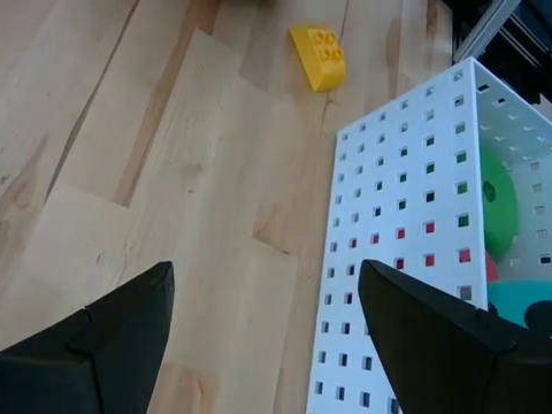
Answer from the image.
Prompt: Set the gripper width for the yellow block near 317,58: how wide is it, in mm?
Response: Approximately 38 mm.

